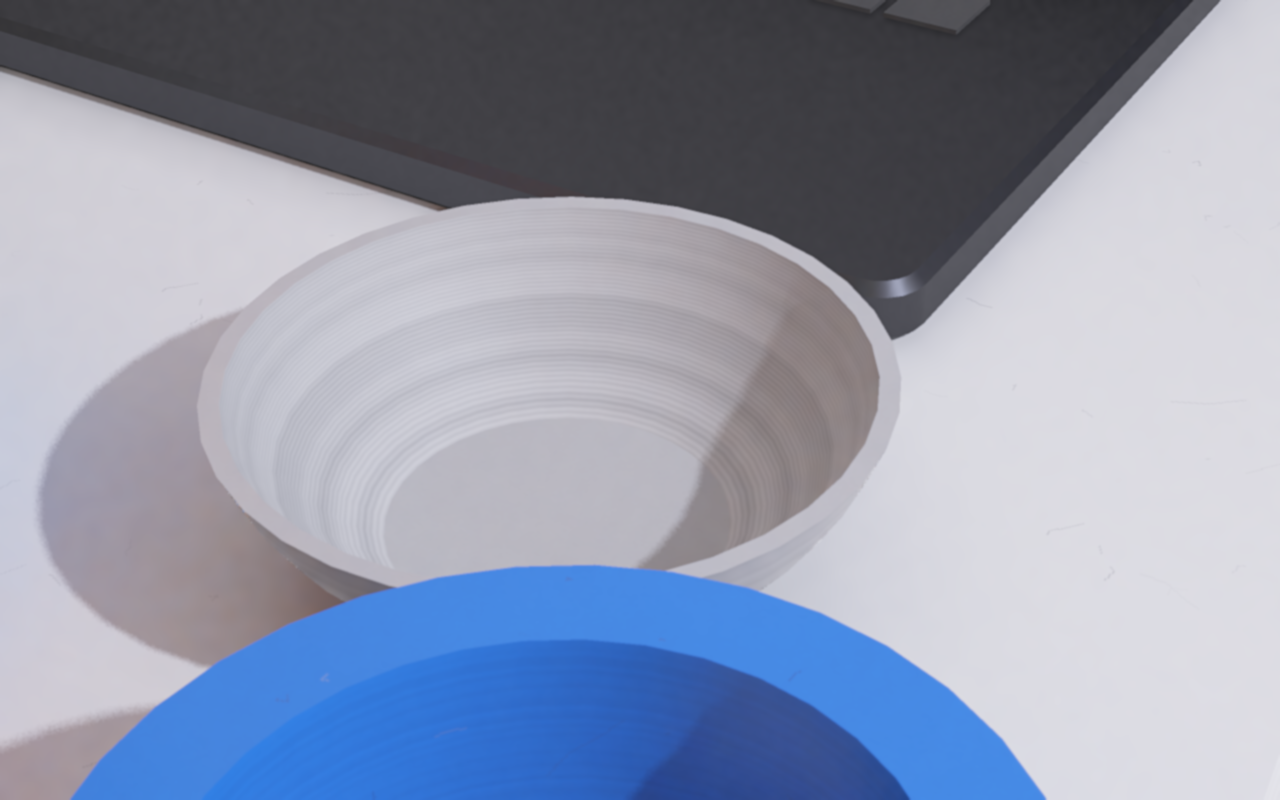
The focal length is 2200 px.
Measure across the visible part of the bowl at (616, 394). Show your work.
True span: about 9.7 cm
Opposite edges: (197, 406), (900, 387)
Apparent span = sqrt((900 - 197)^2 + (406 - 387)^2) = 703 px
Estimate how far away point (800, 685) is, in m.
0.230
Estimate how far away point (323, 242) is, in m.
0.396
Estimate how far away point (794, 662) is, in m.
0.233
